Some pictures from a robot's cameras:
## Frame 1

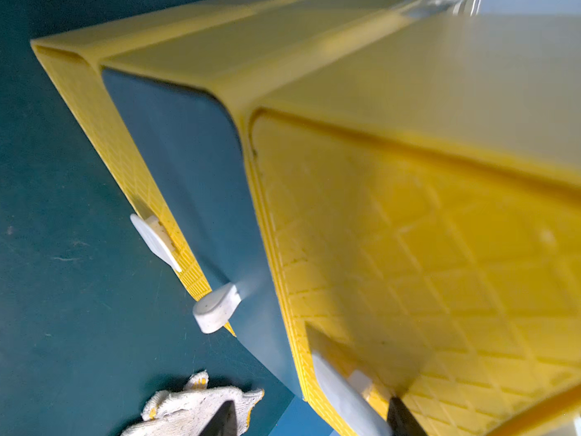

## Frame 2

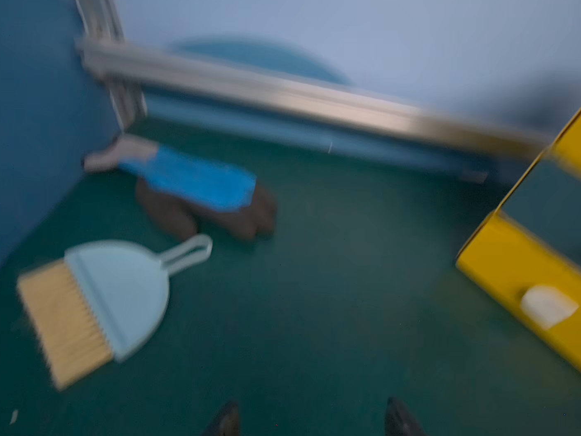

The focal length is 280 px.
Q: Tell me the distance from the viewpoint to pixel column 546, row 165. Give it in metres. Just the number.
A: 0.232
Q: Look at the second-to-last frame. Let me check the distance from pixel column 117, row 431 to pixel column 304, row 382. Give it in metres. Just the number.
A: 0.232
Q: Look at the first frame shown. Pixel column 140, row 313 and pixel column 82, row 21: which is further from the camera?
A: pixel column 140, row 313
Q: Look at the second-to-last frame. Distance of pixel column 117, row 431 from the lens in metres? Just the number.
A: 0.266
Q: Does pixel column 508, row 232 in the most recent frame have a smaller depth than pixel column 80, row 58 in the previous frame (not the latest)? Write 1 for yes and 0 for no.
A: 0
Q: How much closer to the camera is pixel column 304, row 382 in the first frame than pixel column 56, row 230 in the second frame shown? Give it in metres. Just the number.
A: 0.149
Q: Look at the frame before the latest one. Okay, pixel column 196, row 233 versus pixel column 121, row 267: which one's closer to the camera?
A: pixel column 196, row 233
